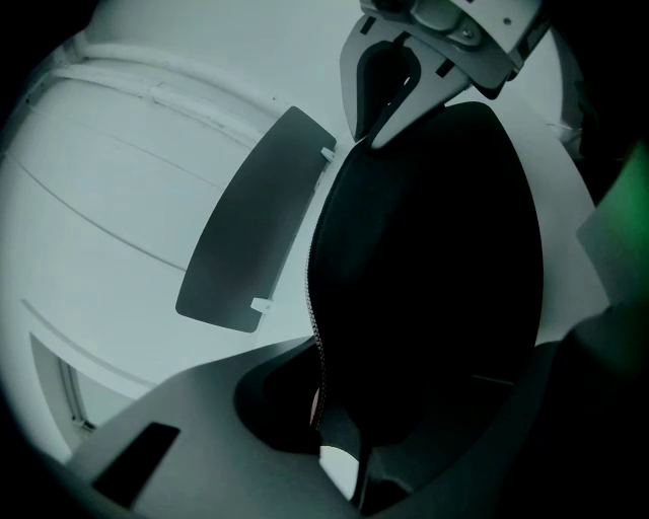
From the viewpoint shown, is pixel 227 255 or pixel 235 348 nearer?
pixel 227 255

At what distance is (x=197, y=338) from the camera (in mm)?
435

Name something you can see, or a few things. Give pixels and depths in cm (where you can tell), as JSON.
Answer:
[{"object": "white table", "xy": [132, 181]}, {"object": "desk mat", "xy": [425, 254]}, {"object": "dark grey flat panel", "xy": [253, 223], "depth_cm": 43.7}]

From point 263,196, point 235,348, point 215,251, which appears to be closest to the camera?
point 215,251

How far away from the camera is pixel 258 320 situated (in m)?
0.455

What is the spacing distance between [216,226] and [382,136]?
17.67 inches

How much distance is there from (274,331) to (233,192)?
429 mm

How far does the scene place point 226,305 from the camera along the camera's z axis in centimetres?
39.8

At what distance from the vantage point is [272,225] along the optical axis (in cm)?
47.3

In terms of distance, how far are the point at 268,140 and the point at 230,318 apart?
0.606 metres

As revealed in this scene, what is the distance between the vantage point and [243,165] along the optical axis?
40.3 cm

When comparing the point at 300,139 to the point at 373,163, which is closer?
the point at 373,163

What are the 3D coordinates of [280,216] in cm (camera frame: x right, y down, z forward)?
(-15.0, -15.0, 48.8)

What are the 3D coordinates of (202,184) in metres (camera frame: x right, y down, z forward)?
(-0.455, -0.283, 0.442)

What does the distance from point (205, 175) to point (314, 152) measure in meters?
0.438

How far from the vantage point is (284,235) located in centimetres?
50.1

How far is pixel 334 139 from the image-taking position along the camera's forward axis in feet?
1.968

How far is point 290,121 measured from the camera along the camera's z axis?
47.3 centimetres
